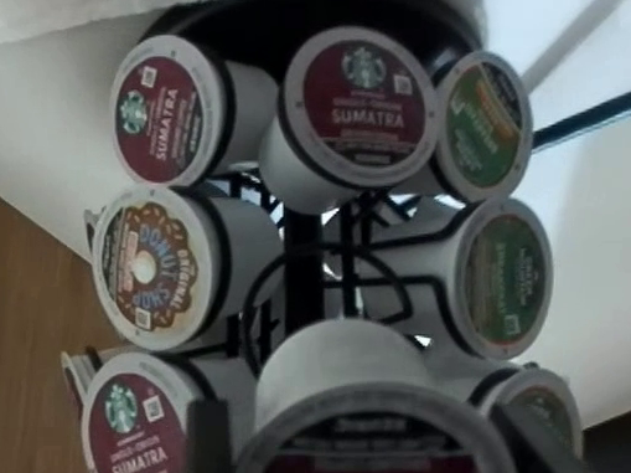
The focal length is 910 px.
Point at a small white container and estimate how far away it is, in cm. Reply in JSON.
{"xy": [353, 130], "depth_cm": 26.5}
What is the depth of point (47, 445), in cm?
45.3
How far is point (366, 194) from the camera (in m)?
0.279
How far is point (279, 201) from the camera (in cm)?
29.2
